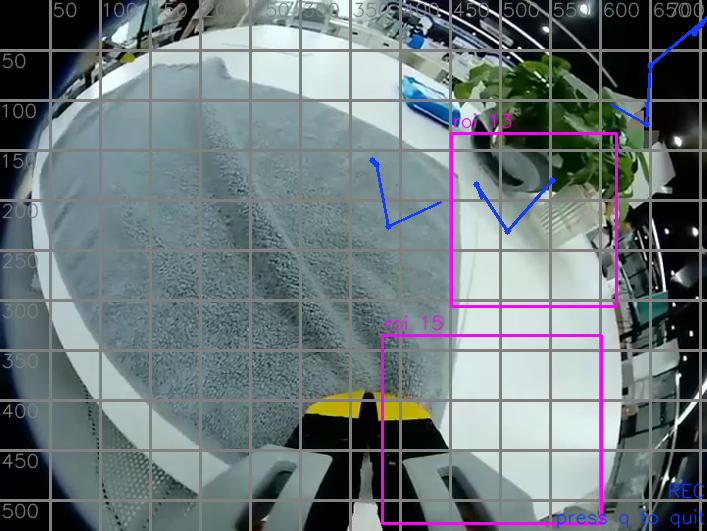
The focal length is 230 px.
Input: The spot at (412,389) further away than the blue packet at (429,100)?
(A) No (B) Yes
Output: A
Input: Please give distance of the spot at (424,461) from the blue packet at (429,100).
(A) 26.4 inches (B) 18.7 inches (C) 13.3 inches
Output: B
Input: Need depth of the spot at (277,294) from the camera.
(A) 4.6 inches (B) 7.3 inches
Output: A
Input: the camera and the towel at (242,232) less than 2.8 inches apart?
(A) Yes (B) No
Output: B
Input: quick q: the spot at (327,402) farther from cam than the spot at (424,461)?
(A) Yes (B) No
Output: A
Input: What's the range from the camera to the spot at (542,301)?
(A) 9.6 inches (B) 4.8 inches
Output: A
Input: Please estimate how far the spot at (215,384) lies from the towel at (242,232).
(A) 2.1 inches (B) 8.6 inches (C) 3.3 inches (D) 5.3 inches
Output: C
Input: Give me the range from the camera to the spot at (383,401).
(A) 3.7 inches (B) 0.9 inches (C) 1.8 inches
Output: A
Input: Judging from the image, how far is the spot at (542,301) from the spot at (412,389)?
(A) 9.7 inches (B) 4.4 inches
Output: A
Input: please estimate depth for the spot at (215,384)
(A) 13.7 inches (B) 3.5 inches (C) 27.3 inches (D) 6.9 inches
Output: B
